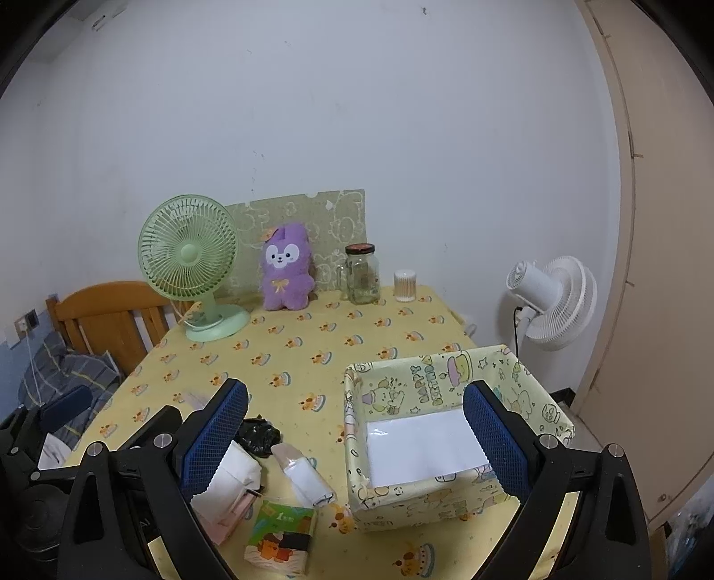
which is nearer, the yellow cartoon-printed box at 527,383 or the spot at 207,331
the yellow cartoon-printed box at 527,383
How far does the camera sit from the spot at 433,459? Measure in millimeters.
roughly 260 millimeters
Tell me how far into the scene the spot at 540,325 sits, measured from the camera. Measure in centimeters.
roughly 65.5 centimeters
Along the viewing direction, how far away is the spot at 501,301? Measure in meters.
roughly 0.837 meters
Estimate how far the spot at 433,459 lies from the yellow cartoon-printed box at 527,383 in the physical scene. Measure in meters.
roughly 0.130 meters
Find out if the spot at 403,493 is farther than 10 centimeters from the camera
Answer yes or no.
yes
